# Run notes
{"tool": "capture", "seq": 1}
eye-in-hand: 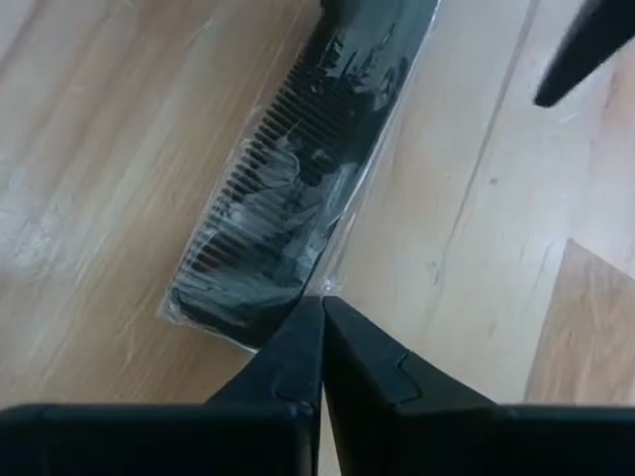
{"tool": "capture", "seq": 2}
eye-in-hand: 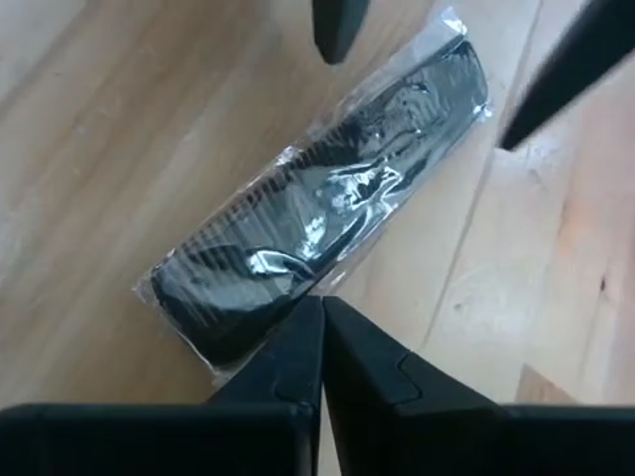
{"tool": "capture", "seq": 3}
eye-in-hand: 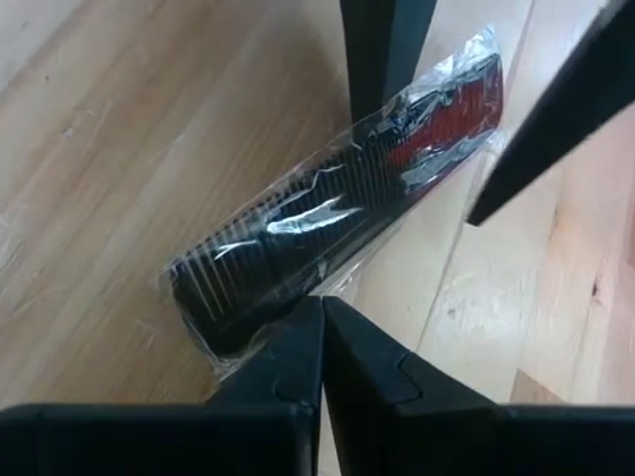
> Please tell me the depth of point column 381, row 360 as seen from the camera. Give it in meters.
0.072m
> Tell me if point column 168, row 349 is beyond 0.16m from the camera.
no
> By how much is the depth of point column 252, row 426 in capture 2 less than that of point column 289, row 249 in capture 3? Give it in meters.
0.074m
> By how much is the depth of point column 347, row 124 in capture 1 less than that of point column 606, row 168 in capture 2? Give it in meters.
0.022m
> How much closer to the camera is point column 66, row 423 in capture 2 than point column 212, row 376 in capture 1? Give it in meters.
0.071m
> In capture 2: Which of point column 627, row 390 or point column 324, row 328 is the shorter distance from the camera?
point column 324, row 328
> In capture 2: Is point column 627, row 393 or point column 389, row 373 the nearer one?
point column 389, row 373
